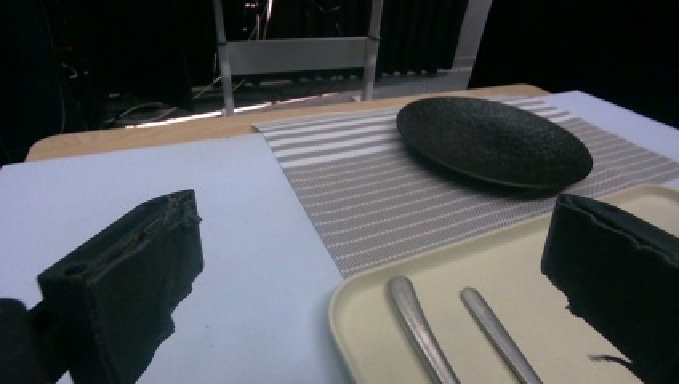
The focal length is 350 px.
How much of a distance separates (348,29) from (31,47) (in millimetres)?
1486

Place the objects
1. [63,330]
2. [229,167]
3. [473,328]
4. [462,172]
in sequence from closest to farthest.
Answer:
[63,330] < [473,328] < [462,172] < [229,167]

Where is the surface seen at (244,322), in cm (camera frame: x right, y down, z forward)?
(-5.7, 7.8, 20.8)

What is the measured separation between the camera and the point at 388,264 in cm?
23.2

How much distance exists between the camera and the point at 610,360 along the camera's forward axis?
202 millimetres

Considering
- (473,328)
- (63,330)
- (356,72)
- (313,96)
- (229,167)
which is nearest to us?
(63,330)

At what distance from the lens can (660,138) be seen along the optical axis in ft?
1.530

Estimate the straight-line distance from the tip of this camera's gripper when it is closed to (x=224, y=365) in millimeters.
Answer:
134

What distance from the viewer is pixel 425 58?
100.78 inches

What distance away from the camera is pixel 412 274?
24.0 centimetres

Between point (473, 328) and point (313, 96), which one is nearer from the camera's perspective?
point (473, 328)

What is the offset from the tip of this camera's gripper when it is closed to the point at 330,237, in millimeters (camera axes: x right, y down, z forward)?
(-17, 27, 157)

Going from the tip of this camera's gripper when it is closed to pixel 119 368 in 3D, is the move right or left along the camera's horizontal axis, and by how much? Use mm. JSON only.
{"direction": "left", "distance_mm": 48}

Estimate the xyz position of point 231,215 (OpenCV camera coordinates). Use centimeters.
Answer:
(-8.8, 1.8, 28.3)

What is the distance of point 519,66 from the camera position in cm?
132.9

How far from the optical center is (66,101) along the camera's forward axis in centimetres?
116.9

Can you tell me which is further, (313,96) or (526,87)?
(313,96)

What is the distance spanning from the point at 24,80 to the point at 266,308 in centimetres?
129.5

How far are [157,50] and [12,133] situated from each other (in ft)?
2.123

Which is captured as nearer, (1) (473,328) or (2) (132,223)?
(2) (132,223)

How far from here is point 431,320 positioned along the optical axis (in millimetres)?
214

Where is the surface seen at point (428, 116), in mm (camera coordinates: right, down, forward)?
(110, -95, 432)

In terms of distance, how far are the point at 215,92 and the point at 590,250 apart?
2045 mm

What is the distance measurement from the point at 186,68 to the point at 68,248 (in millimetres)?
1460

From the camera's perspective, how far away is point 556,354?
20.2cm

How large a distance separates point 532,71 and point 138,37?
1.607 meters

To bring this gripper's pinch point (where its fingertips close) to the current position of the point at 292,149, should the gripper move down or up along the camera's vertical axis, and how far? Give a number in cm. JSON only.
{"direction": "up", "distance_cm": 5.4}
